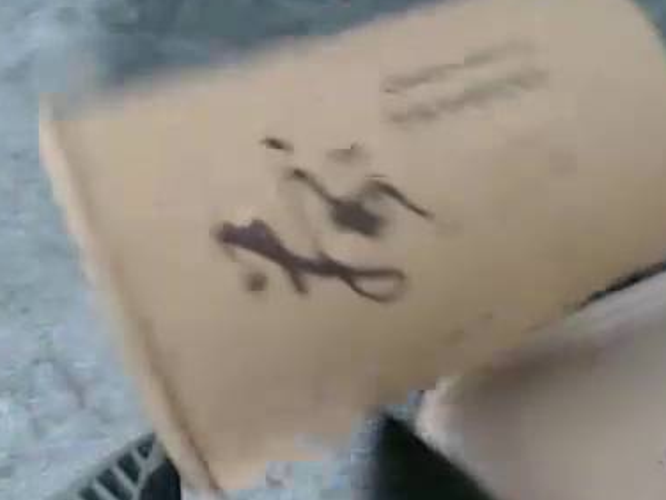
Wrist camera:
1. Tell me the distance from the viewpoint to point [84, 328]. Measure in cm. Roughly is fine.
17 cm
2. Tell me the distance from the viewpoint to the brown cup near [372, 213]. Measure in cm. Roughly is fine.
11 cm
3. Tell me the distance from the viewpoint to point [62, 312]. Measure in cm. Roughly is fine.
17 cm
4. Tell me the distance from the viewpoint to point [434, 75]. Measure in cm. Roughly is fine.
12 cm
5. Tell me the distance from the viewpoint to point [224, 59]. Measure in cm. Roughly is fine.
16 cm
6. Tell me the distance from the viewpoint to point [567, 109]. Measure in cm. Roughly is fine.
12 cm
